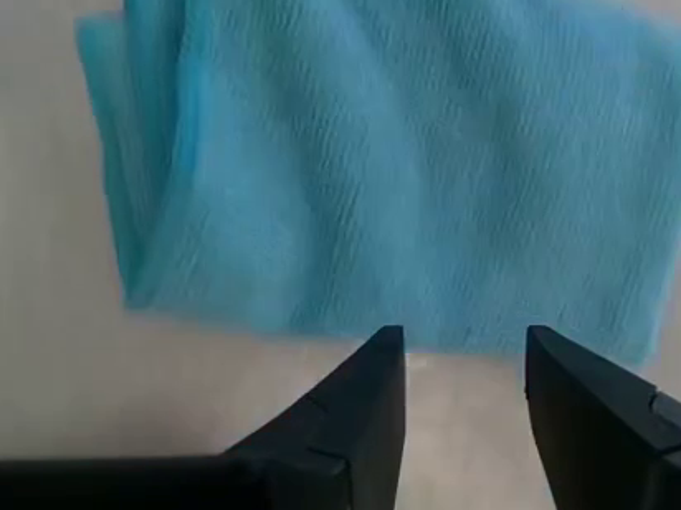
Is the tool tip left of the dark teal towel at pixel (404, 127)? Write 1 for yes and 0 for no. 0
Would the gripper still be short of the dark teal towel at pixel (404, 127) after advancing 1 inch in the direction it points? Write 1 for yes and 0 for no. 1
